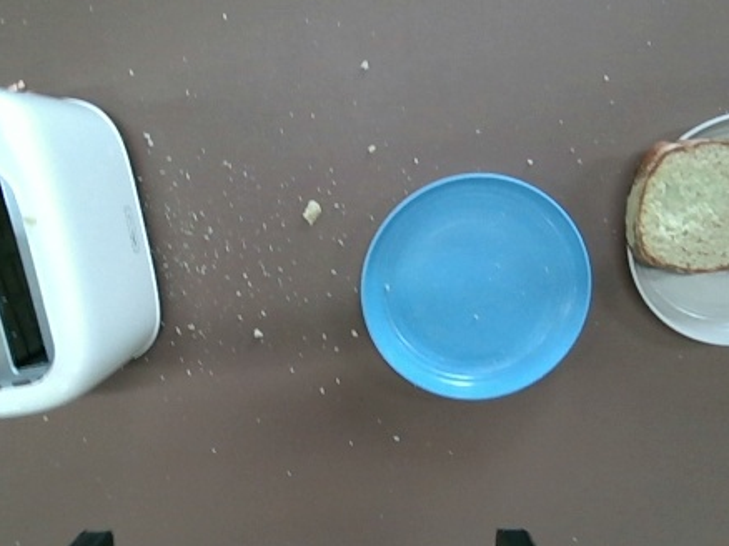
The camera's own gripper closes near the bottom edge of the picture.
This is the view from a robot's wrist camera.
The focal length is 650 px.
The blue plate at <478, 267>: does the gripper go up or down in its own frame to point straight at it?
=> up
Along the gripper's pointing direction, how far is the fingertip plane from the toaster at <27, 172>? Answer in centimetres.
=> 25.7 centimetres
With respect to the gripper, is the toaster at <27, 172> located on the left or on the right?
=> left
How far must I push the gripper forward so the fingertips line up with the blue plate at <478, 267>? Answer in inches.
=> 16.2 inches
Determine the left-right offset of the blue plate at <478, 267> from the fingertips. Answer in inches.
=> right: 4.9 inches
